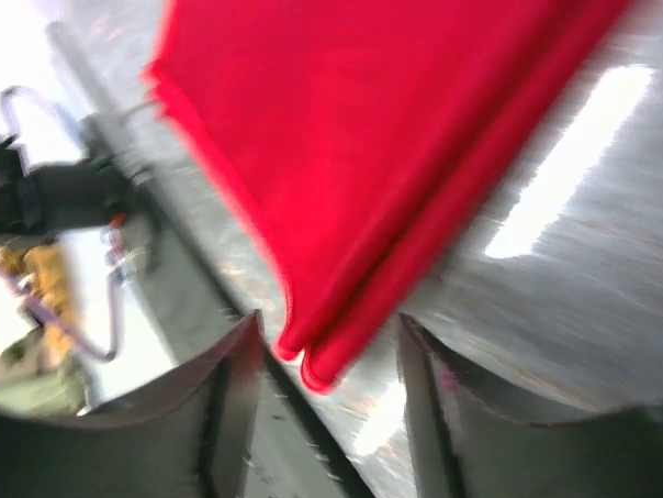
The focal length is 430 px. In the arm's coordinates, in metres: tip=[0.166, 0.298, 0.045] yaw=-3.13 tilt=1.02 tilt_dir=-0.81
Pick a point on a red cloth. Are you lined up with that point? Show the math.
Red cloth: at (355, 125)
Where the gripper would land, going straight down: (365, 314)
Offset right in the picture: about -0.019 m
Offset up in the picture: about 0.070 m
Picture right, in the arm's axes = (cos(yaw), sin(yaw)) = (cos(-3.13), sin(-3.13)) = (-1.000, -0.012)
Picture up, in the arm's axes = (-sin(yaw), cos(yaw)) = (0.012, -1.000)
Move = offset right * picture right + offset up * picture up = -0.019 * (-1.000, -0.012) + 0.070 * (0.012, -1.000) = (0.020, -0.070) m
Target = tip + move = (0.166, 0.298) + (0.020, -0.070) = (0.186, 0.228) m
Distance to move = sqrt(0.020^2 + (-0.070)^2) = 0.073 m
Lined up (within 0.02 m)? 0.073 >= 0.02, so no
